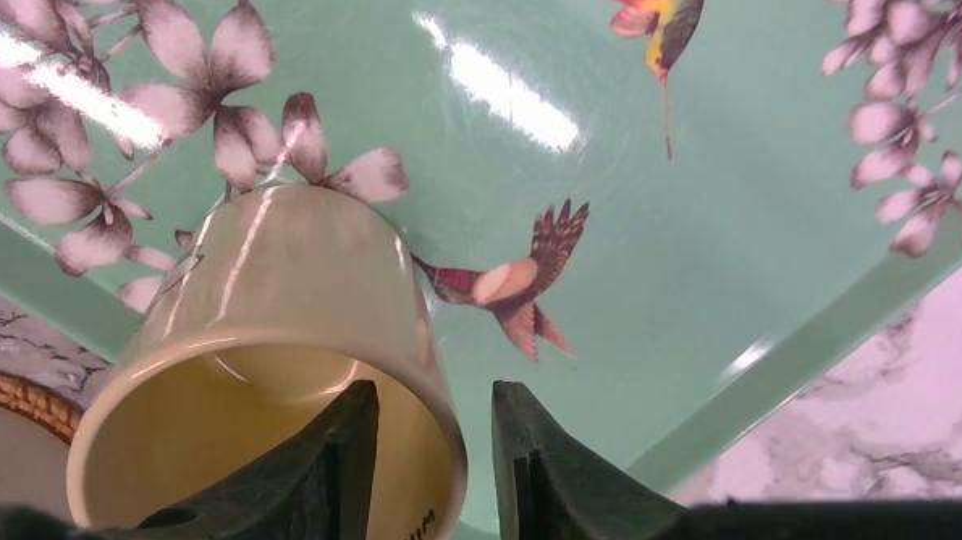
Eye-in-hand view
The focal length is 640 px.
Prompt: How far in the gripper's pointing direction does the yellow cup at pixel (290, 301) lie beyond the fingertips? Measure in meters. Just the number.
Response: 0.005

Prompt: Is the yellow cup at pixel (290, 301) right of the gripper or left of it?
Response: left

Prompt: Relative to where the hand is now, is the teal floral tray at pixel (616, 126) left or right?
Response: right

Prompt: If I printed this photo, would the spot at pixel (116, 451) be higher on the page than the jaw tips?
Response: no

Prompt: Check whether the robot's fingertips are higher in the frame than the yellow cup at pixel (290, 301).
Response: no

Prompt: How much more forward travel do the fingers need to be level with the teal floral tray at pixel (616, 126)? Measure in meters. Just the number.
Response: 0.094

